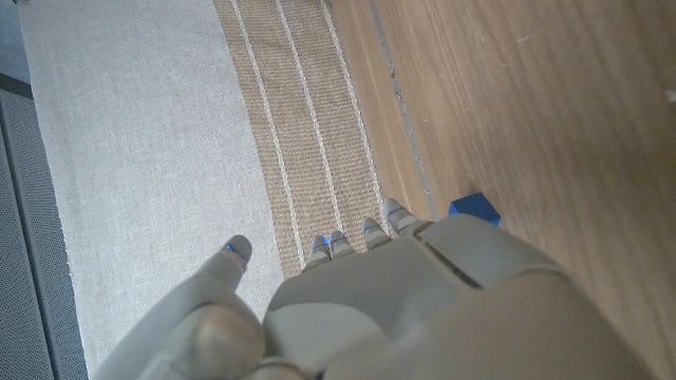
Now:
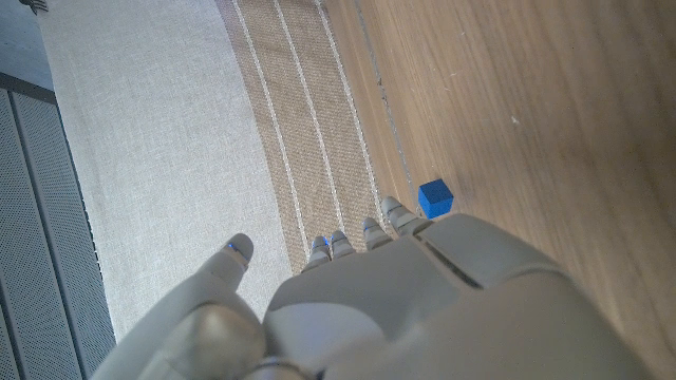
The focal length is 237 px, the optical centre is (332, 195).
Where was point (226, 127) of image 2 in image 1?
[217, 127]
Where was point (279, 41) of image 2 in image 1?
[277, 36]
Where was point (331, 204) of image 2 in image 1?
[331, 215]
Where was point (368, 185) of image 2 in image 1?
[372, 194]
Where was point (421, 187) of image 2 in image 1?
[454, 203]
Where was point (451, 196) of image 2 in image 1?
[497, 217]
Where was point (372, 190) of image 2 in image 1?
[377, 201]
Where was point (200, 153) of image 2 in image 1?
[187, 156]
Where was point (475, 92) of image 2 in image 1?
[570, 59]
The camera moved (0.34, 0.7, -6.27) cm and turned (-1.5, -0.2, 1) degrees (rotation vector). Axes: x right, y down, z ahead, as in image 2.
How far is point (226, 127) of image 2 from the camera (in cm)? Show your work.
In image 1: (217, 127)
Lens distortion: small
Corrected for the turn = (217, 127) rotated by (1.5, 0.2, -1) degrees = (216, 122)
Parallax in x = 216 - 226 = -10 px
Pixels from centre = 216 - 332 = -116 px
Depth = (focal length · move right - pixels from centre · move ahead) / parallax = (237 · 0.34 - (-116) · (-6.27)) / (-10) = (80.58 - 727.32) / (-10) = -646.74 / (-10) = 64.7 cm
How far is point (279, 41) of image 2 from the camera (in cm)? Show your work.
In image 1: (277, 36)
Lens distortion: small, but non-square pixels can throw off triangulation
Estimated depth ≈ 65.6 cm
